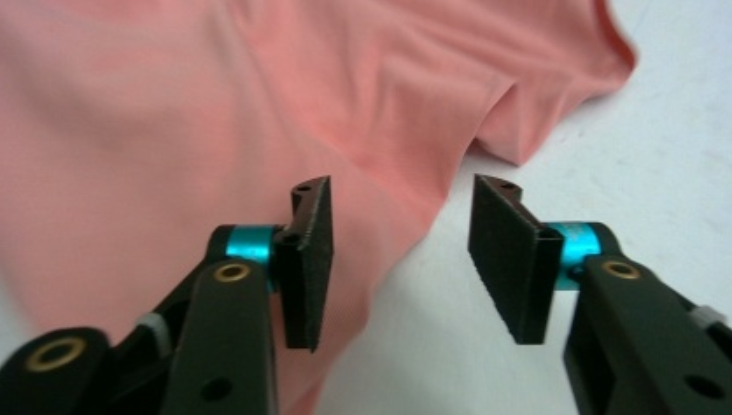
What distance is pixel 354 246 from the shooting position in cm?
14.0

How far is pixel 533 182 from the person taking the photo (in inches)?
6.69

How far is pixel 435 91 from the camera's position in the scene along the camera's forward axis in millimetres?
171

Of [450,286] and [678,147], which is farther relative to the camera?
[678,147]

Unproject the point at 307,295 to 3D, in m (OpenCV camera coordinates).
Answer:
(-0.012, 0.018, 0.077)

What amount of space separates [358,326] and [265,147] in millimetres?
77

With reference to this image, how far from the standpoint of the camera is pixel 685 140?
0.603ft

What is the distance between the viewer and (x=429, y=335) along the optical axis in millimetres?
133

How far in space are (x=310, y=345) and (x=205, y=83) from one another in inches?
5.13

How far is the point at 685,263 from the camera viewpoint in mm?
148

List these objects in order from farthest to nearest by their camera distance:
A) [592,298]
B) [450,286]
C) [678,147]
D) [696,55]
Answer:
[696,55], [678,147], [450,286], [592,298]

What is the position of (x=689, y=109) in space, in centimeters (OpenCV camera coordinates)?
(16.7, -5.1, 19.6)

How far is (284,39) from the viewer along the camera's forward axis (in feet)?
0.63

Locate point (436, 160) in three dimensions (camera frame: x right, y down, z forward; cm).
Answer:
(2.9, -2.0, 15.8)

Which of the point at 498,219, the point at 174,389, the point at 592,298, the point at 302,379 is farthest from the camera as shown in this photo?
the point at 302,379

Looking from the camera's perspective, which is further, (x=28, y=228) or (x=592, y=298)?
(x=28, y=228)

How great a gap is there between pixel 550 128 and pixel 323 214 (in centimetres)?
14.3

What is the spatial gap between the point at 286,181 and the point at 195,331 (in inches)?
3.63

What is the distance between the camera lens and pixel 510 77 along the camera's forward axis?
192mm

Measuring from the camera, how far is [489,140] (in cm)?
17.4

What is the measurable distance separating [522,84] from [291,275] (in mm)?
169

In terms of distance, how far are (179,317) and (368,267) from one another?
3.16 inches

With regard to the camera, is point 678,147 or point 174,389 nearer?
point 174,389
